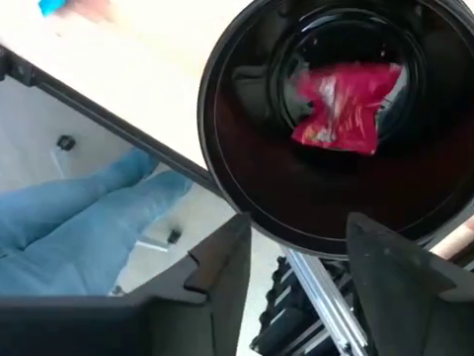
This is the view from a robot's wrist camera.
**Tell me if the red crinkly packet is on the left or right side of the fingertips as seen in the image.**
right

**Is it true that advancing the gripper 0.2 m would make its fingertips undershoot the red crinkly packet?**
no

